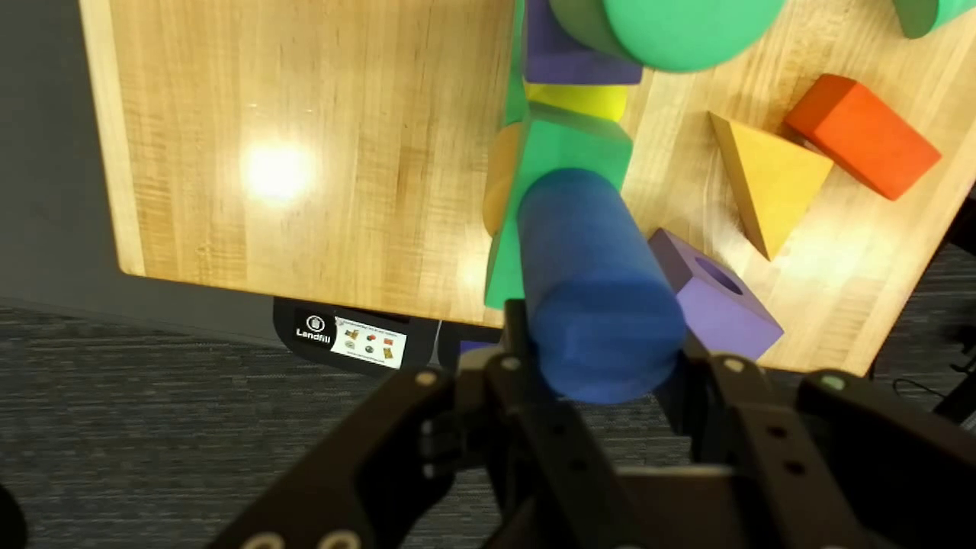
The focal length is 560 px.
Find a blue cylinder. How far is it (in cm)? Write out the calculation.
Pixel: (608, 329)
Edges: (526, 305), (658, 266)
Span in the image = √((658 − 526)² + (305 − 266)²) = 138 px
Actual span ≈ 3.6 cm
Distance = focal length × actual span / span in the image = 560 × 3.6 / 138 = 14.6 cm
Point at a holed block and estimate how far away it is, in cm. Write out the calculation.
Pixel: (730, 321)
Edges: (654, 234), (760, 355)
Span in the image = √((760 − 654)² + (355 − 234)²) = 161 px
Actual span ≈ 10.6 cm
Distance = focal length × actual span / span in the image = 560 × 10.6 / 161 = 36.9 cm
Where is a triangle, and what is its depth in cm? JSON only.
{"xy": [778, 172], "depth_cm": 34.4}
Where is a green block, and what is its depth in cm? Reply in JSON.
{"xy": [567, 139], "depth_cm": 19.0}
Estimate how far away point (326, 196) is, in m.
0.403
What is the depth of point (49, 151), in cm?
143.1
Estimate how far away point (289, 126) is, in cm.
38.2
